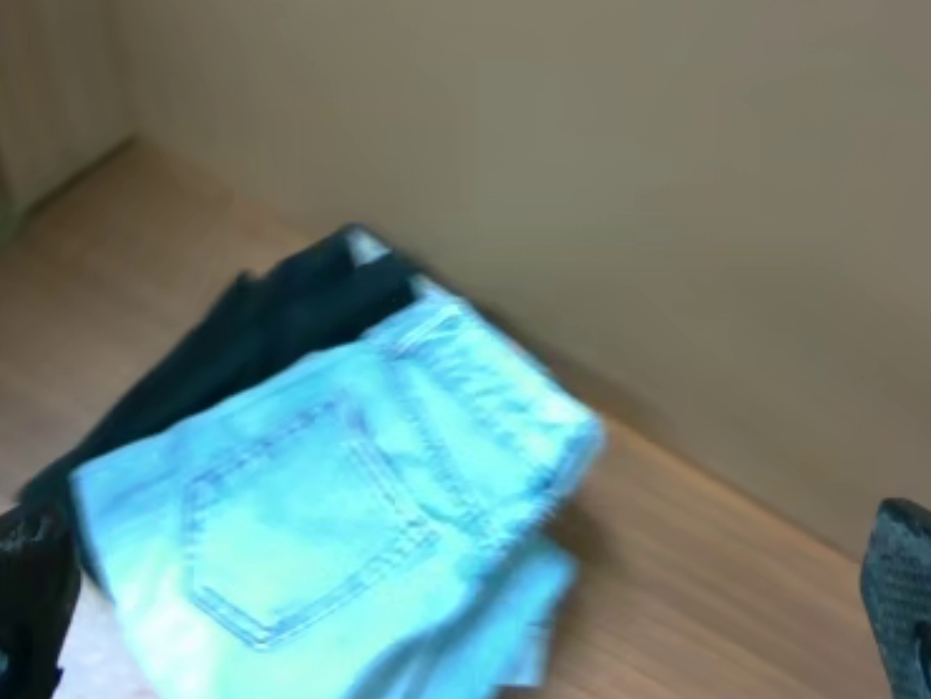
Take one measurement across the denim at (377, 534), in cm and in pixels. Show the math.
True size ≈ 27.7 cm
Endpoints: (137, 653), (600, 425)
Size in the image = √((600 − 137)² + (653 − 425)²) = 516 px
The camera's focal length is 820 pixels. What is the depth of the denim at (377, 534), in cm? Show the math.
Depth = focal length × true size ÷ size in the image = 820 × 27.7 ÷ 516 = 44.0 cm
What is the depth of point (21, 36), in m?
0.56
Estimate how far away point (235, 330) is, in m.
0.55
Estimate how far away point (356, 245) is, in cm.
57.4
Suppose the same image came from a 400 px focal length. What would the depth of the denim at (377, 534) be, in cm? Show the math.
Depth = focal length × true size ÷ size in the image = 400 × 27.7 ÷ 516 = 21.5 cm
